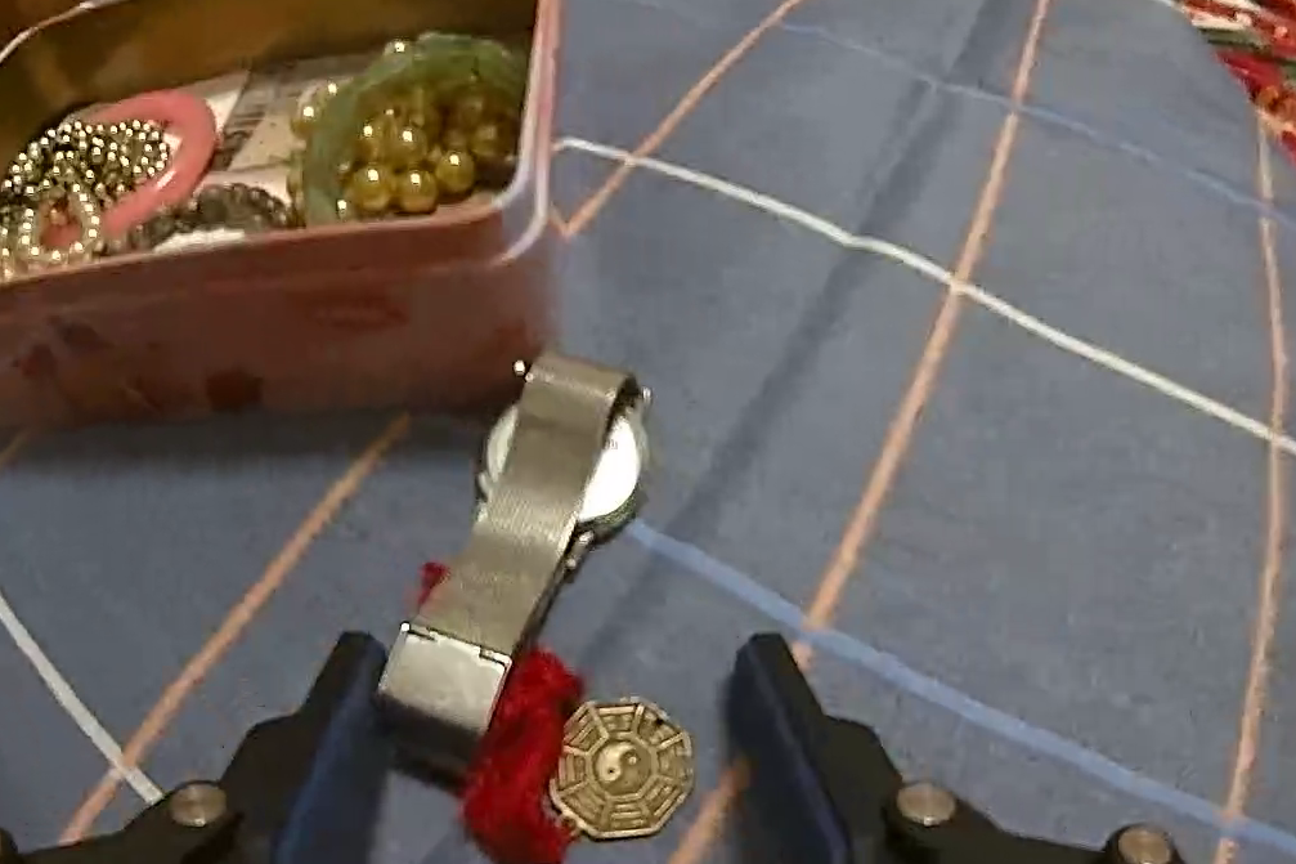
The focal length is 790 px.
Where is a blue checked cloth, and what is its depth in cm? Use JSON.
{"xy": [1092, 402], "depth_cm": 14.2}
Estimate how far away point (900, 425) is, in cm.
14.6
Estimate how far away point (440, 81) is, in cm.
18.2
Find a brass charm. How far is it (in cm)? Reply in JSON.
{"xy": [627, 762], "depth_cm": 11.6}
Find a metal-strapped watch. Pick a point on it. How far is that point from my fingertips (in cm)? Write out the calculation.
Where the fingertips would meet: at (556, 669), depth ≈ 12.9 cm
Metal-strapped watch: at (563, 460), depth ≈ 13.2 cm
Ahead = object depth - fingertip depth = 13.2 - 12.9 = 0.3 cm
Right of the fingertips ≈ 0.1 cm
Down from the fingertips ≈ -3.5 cm
Distance = sqrt(ahead^2 + right^2 + down^2) = sqrt(0.3^2 + 0.1^2 + (-3.5)^2) = 3.5 cm
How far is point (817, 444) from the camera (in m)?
0.146
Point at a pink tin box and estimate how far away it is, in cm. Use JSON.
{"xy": [427, 309], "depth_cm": 13.5}
